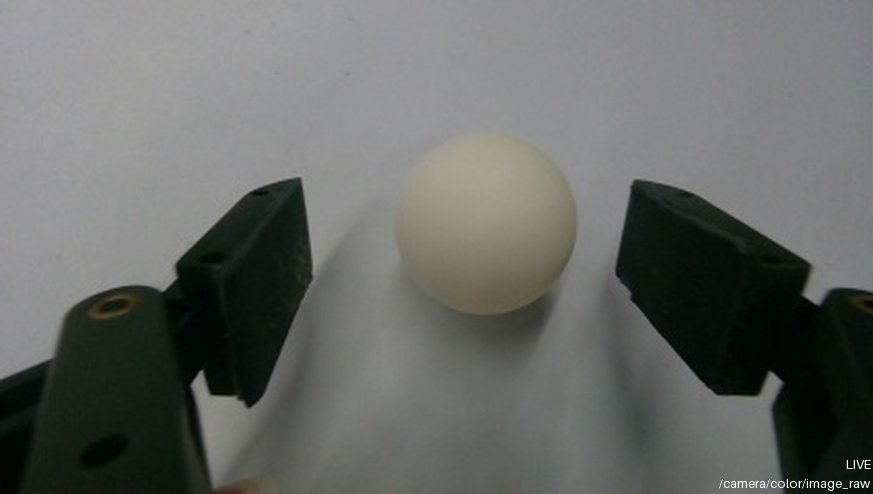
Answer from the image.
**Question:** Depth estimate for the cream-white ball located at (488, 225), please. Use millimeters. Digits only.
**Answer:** 83

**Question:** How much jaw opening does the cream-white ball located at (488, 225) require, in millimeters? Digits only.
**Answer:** 37

